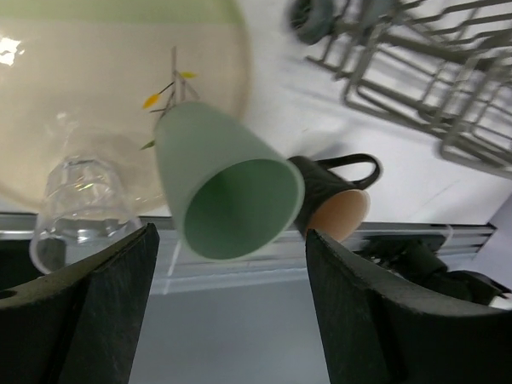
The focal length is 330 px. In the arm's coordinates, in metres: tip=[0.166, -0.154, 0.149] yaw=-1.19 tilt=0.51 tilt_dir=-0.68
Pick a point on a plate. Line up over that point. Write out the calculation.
Plate: at (71, 63)
Spot straight below the gripper: (169, 136)
Error right in the image ~ -0.047 m
Error up in the image ~ 0.045 m
Image right, in the arm's axes = (cos(yaw), sin(yaw)) = (cos(-1.19), sin(-1.19)) = (0.372, -0.928)
Image up, in the arm's axes = (-sin(yaw), cos(yaw)) = (0.928, 0.372)
Move = error right * image right + error up * image up = -0.047 * (0.372, -0.928) + 0.045 * (0.928, 0.372) = (0.024, 0.060) m
Goal = tip + move = (0.166, -0.154) + (0.024, 0.060) = (0.190, -0.094) m
Length of the move = sqrt(0.024**2 + 0.060**2) = 0.065 m
Lined up before moving (within 0.02 m)? 0.065 >= 0.02, so no
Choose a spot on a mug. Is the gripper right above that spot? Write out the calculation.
Mug: at (234, 193)
Spot straight below the gripper: (169, 136)
Error right in the image ~ 0.037 m
Error up in the image ~ -0.042 m
Image right, in the arm's axes = (cos(yaw), sin(yaw)) = (cos(-1.19), sin(-1.19)) = (0.372, -0.928)
Image up, in the arm's axes = (-sin(yaw), cos(yaw)) = (0.928, 0.372)
Move = error right * image right + error up * image up = 0.037 * (0.372, -0.928) + (-0.042) * (0.928, 0.372) = (-0.025, -0.050) m
Goal = tip + move = (0.166, -0.154) + (-0.025, -0.050) = (0.141, -0.204) m
Length of the move = sqrt((-0.025)**2 + (-0.050)**2) = 0.056 m
Lined up (within 0.02 m)? 0.056 >= 0.02, so no
